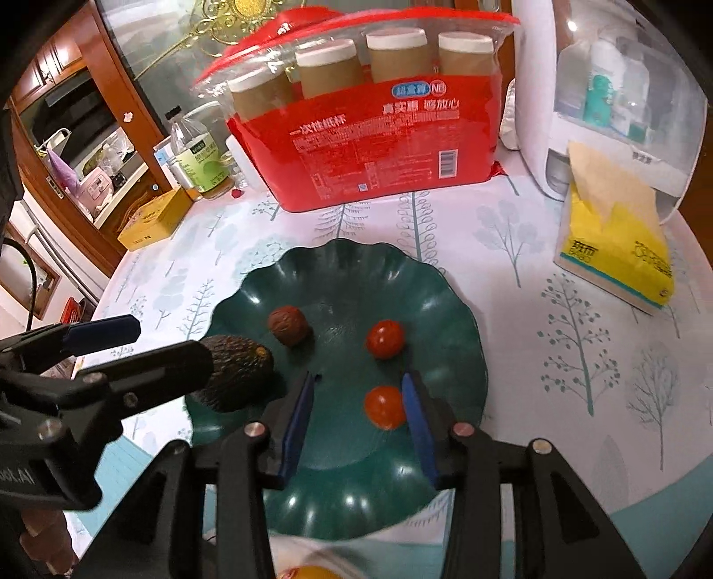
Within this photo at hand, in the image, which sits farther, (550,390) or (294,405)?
(550,390)

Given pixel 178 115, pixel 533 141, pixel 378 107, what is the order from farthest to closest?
1. pixel 178 115
2. pixel 533 141
3. pixel 378 107

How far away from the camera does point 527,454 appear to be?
0.205 ft

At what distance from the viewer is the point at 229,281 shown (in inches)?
11.54

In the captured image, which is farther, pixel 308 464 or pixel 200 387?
pixel 308 464

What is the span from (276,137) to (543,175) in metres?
0.291

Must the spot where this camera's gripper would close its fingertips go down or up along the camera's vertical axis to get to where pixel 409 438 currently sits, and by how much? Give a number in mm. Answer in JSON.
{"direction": "down", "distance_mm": 50}

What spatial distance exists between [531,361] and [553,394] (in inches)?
1.27

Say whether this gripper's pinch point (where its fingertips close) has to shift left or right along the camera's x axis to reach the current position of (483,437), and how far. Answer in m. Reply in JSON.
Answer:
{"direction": "right", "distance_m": 0.038}

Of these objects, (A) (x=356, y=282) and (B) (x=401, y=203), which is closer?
(A) (x=356, y=282)

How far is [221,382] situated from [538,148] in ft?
1.234

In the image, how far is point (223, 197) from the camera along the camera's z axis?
1.384 feet

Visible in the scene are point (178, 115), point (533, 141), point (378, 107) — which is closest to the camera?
point (378, 107)

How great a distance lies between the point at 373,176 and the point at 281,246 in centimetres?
13.1

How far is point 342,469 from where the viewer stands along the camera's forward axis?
0.164m

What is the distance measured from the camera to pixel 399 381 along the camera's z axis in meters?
0.187

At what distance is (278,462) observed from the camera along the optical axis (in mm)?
68

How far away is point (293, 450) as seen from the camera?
0.077 meters

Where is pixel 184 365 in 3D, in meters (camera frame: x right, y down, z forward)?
(-0.060, 0.020, 0.079)

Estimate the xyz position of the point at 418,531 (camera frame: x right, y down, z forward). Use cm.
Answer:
(4.1, 15.1, 13.3)

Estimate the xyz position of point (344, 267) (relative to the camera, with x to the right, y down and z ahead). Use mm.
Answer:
(-11, -34, 240)

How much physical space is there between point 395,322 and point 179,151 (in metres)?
0.458

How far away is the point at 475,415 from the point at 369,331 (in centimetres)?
9.4

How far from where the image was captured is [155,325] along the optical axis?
29.2 centimetres

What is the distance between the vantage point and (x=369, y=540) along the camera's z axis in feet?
0.445

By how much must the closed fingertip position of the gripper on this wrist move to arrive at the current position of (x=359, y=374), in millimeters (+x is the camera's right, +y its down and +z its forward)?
(1, 14, 67)

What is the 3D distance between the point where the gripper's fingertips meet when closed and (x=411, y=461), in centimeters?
7.3
